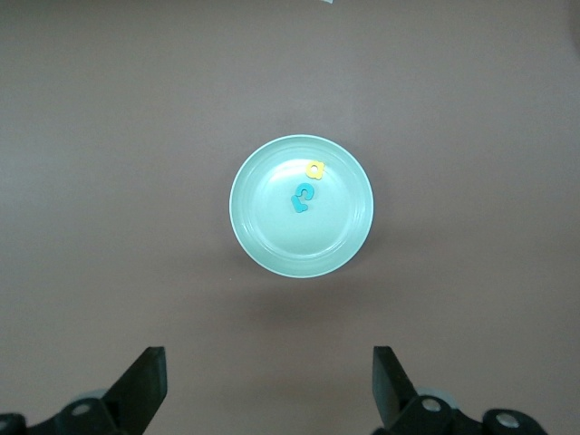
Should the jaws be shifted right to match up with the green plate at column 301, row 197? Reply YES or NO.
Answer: YES
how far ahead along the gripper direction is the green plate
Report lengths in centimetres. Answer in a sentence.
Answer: Along where the gripper points, the separation between its tips and the green plate is 34.2 cm.
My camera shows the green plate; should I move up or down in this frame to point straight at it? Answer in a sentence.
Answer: Judging by the wrist camera, the tool tip reaches alignment with the green plate by moving up.
